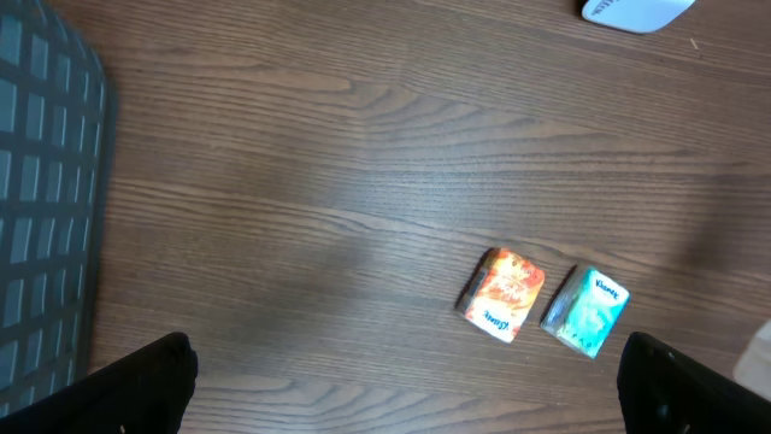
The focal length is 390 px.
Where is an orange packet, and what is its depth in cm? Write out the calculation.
Location: (496, 301)
Edge pixels: (482, 328), (521, 256)
Apparent size = √((521 - 482)² + (328 - 256)²) = 82 px
True size ≈ 7.4 cm
Distance = focal length × true size / apparent size = 390 × 7.4 / 82 = 35.2 cm
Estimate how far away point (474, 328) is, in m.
0.384
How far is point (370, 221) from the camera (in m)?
0.371
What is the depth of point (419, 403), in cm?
37.6
